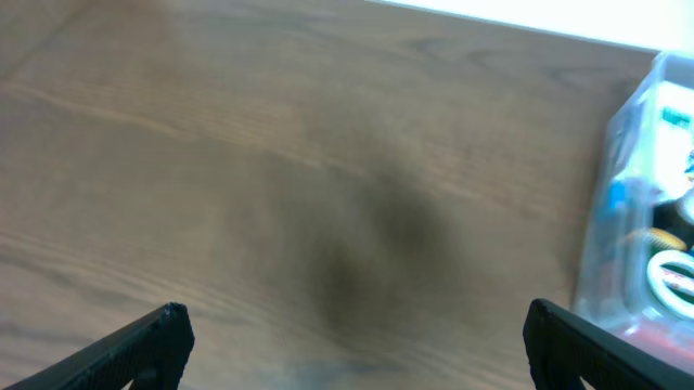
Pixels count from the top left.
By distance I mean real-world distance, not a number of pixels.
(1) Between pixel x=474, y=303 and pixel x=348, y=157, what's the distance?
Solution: 20.7 cm.
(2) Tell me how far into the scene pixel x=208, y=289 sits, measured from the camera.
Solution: 33.4 cm.
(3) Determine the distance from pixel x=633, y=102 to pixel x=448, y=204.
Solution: 25.4 cm.
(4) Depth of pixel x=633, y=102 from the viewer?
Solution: 40.8 cm.
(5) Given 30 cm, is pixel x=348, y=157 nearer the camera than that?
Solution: No.
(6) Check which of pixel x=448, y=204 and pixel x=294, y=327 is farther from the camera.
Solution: Pixel x=448, y=204.
